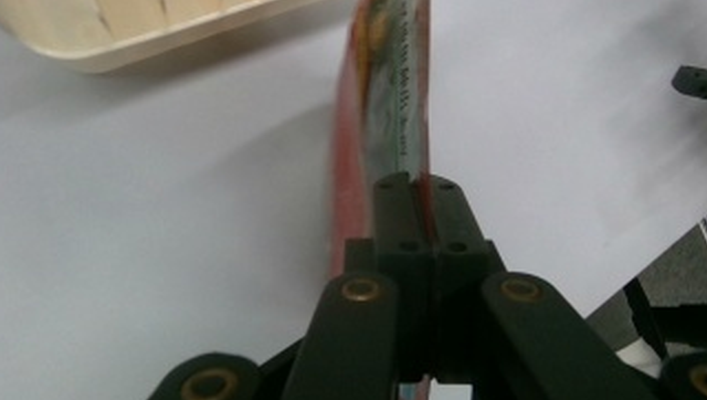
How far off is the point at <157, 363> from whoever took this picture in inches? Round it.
10
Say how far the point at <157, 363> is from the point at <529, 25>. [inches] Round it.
13
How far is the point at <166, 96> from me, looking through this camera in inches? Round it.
10
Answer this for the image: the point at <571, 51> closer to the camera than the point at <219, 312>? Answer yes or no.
no
